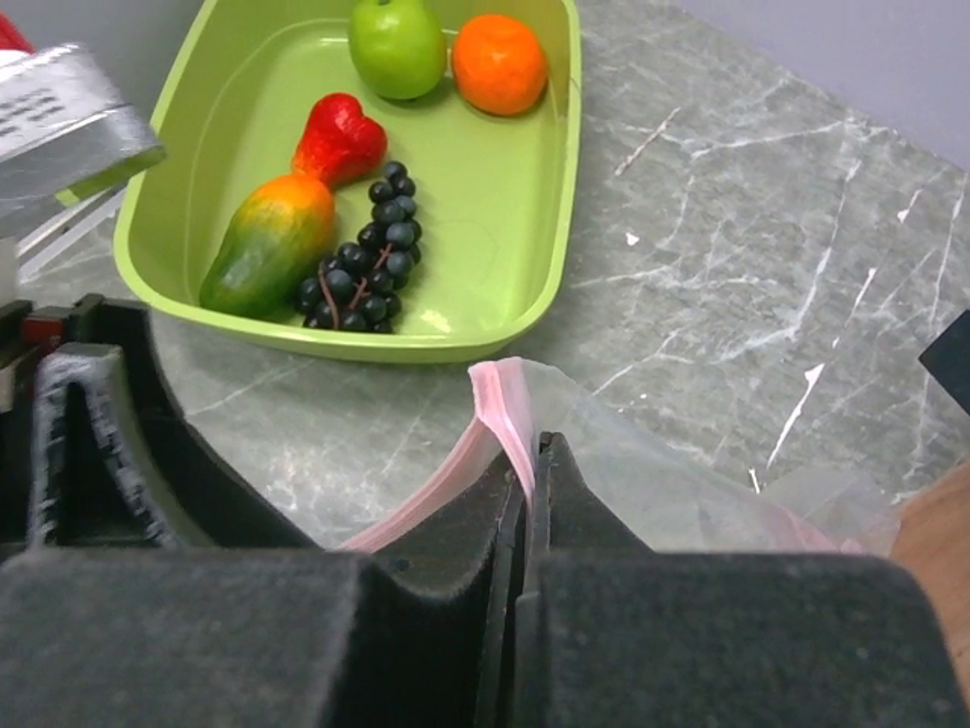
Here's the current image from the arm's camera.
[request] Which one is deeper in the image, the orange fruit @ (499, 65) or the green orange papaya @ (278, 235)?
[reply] the orange fruit
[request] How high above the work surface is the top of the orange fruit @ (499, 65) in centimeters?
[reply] approx. 6.6cm
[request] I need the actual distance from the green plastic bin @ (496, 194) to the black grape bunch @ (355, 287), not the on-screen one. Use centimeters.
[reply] approx. 14.4cm
